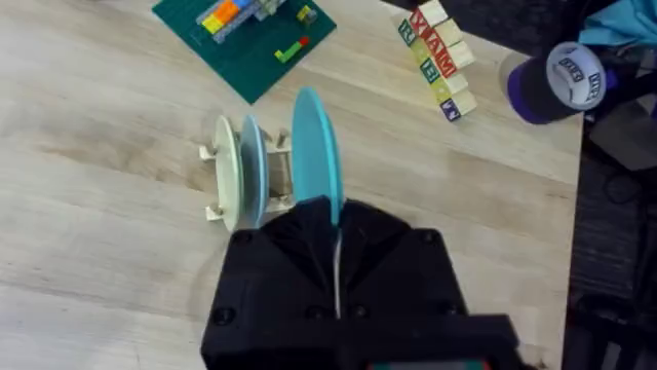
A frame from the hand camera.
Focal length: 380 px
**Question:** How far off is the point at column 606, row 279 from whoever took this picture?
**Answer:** about 162.3 centimetres

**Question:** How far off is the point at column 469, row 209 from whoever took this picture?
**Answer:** about 50.2 centimetres

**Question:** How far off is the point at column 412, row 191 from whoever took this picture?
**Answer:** about 48.6 centimetres

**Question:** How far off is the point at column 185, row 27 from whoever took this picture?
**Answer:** about 44.7 centimetres

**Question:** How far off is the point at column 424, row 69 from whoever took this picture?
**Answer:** about 51.2 centimetres

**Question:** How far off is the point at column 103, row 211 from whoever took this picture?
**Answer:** about 39.9 centimetres

